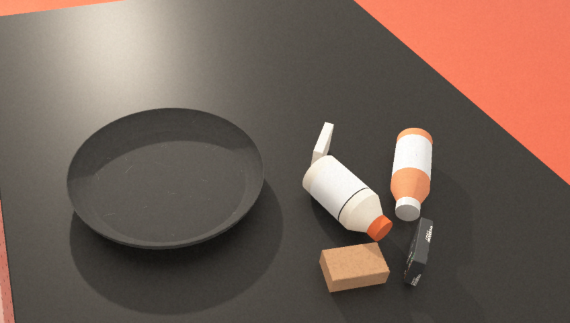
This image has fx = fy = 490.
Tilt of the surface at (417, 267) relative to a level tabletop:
90 deg
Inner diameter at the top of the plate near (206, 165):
240 millimetres
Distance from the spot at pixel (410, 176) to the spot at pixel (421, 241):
98 millimetres
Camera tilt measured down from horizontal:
44 deg
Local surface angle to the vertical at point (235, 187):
90 deg
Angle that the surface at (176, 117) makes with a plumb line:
41 deg
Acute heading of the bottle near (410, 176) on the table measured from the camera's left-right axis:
75 deg
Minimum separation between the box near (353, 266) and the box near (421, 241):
21 millimetres
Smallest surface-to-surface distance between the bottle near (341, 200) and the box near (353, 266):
4 millimetres
